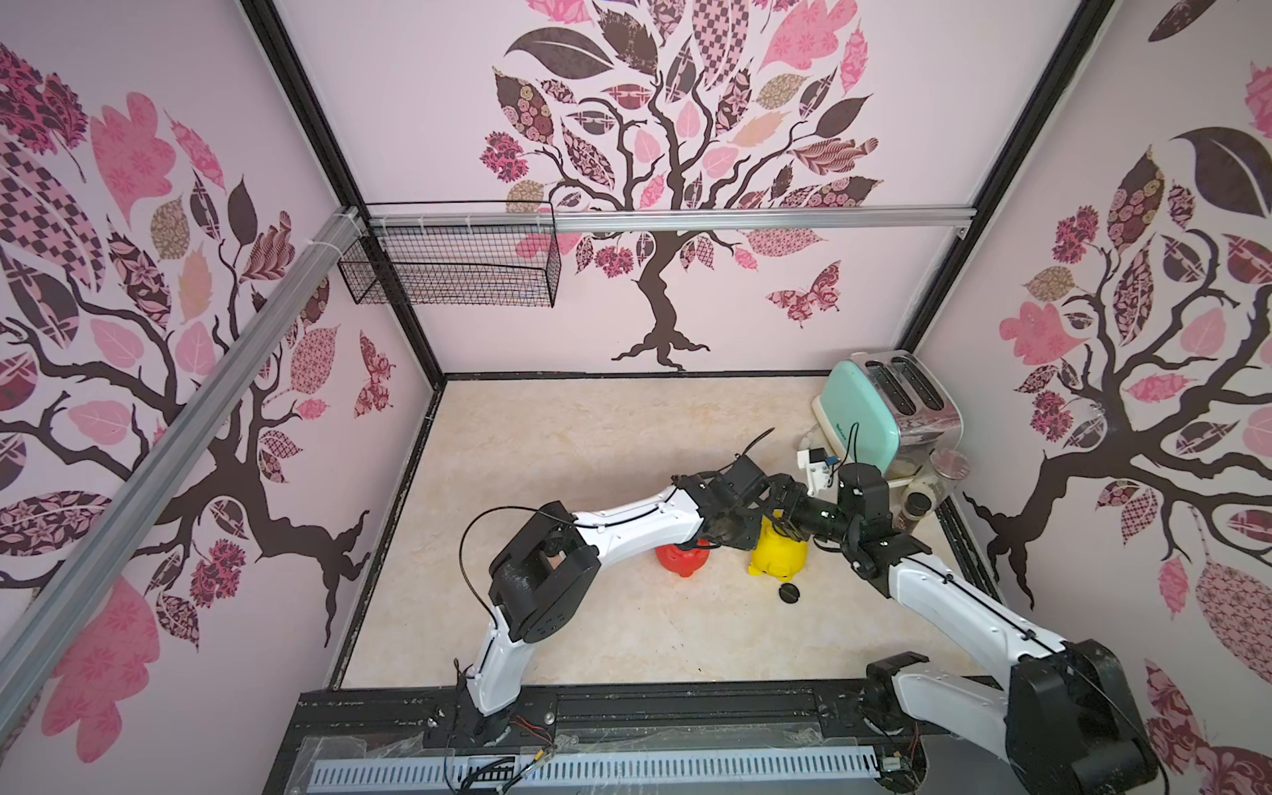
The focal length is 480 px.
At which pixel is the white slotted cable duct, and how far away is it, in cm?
(431, 773), 70.7 cm
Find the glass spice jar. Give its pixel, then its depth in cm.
(946, 466), 87.8 cm
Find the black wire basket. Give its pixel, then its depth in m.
(442, 255), 0.968 m
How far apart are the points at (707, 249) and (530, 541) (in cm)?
75.8
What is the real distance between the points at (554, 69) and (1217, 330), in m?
0.958
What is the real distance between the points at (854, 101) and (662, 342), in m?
0.618
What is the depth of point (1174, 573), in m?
0.620
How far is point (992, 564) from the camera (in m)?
0.946
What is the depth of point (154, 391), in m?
0.552
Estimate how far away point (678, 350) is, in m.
1.235
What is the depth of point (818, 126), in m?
0.842
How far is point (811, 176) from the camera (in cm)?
90.5
